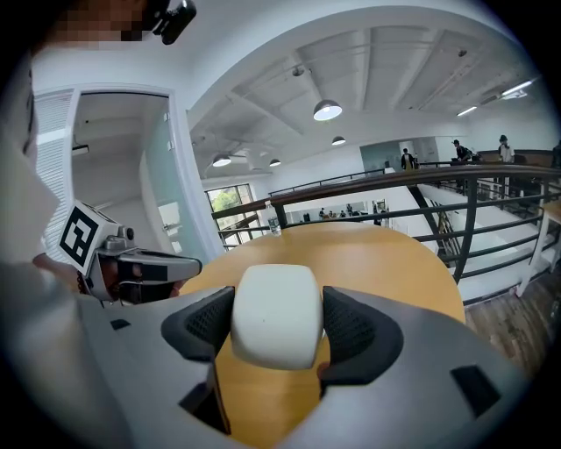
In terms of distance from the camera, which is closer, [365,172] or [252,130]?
[252,130]

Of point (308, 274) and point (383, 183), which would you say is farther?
point (383, 183)

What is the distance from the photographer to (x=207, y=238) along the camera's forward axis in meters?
1.173

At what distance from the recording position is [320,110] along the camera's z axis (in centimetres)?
176.8

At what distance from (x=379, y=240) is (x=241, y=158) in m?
4.440

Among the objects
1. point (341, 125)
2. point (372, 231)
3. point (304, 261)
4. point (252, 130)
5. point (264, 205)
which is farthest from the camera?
point (341, 125)

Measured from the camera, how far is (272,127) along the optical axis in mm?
4217

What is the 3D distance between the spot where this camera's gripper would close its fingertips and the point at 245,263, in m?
0.527

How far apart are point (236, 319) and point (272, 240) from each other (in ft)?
2.347

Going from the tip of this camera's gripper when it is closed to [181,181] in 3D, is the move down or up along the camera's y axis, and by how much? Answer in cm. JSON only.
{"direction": "up", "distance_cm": 41.7}

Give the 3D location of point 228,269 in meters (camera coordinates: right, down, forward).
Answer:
(-0.238, 0.223, 0.570)

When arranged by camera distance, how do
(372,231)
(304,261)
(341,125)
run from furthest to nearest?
(341,125) > (372,231) > (304,261)

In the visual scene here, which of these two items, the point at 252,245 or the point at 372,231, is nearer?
the point at 372,231

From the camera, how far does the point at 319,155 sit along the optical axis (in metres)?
5.508

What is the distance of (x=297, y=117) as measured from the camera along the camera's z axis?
156.71 inches

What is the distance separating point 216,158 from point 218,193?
2.173 m

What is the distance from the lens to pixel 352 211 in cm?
549.0

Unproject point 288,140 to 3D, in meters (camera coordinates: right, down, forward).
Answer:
(0.414, -3.691, 5.504)

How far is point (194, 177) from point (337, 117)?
5961 millimetres

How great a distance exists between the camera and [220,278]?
50.9 centimetres

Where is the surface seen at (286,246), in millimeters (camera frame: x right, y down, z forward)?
(32, 127, 653)

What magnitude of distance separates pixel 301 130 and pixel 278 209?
561.8cm

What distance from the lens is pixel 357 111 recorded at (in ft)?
12.785

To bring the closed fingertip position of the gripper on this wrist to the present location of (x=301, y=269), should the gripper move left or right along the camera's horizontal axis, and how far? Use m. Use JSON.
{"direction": "right", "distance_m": 0.023}

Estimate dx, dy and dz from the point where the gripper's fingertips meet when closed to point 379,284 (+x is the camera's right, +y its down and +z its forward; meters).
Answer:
(0.264, 0.109, 0.167)

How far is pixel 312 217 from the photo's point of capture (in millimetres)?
6315
